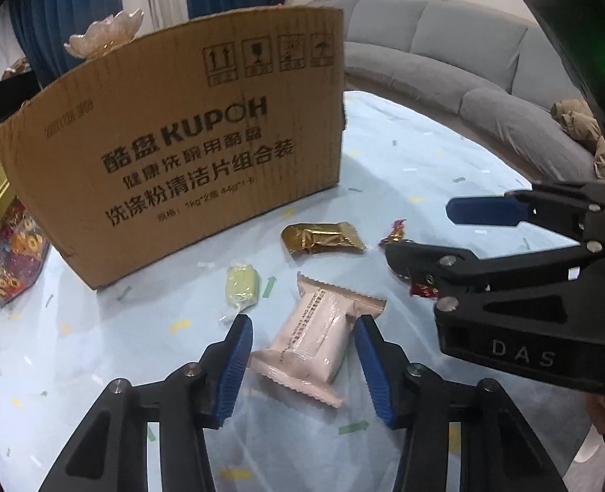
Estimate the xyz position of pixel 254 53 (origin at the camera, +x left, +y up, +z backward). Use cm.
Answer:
(2.6, 10.7, -11.4)

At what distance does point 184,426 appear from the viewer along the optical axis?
0.05m

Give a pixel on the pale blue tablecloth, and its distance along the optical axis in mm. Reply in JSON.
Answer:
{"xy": [94, 348], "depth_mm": 130}

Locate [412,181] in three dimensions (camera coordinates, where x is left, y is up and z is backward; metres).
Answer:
(-0.106, 0.063, -0.229)

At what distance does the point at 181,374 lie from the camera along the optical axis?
0.07 metres

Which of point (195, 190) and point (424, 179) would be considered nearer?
point (195, 190)

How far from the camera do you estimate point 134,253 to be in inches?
6.33

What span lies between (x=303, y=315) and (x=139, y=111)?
137 mm

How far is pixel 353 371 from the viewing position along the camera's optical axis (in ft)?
0.41

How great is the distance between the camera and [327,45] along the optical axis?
12.9cm

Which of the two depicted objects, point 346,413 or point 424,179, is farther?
point 424,179

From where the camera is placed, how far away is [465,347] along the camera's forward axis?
6.5 cm

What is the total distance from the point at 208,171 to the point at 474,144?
34.0 cm

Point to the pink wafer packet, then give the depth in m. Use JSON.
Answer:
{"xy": [317, 339], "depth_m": 0.111}

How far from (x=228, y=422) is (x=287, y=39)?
212 millimetres

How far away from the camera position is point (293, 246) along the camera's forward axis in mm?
170

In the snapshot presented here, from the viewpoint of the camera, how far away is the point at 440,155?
10.37 inches

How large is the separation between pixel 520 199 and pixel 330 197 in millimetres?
148

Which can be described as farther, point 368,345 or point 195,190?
point 195,190
